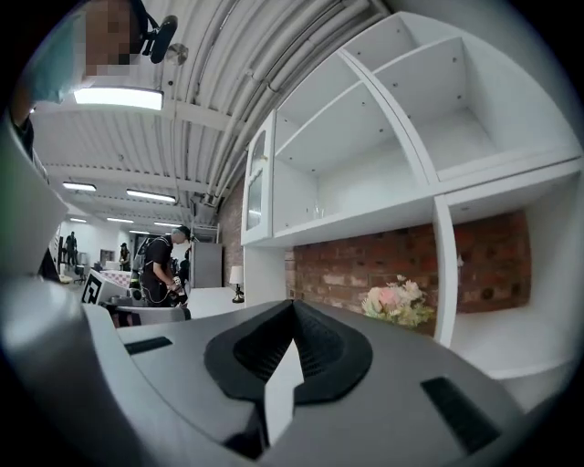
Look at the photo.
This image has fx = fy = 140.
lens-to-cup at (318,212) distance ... 24 inches.
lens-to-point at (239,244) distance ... 72 inches.
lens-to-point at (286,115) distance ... 23 inches.
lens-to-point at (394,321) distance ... 10 inches.
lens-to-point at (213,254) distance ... 94 inches.
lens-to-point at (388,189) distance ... 15 inches.
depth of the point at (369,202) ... 17 inches.
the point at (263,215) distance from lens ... 19 inches.
